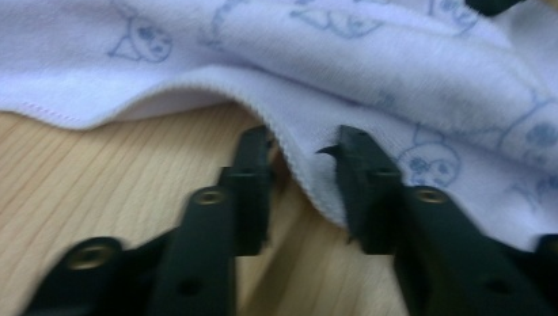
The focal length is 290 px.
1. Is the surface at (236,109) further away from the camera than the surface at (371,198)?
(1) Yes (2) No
(1)
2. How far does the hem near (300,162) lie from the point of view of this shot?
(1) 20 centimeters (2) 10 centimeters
(2)
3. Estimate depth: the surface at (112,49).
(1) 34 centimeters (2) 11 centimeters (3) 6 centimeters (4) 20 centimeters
(2)
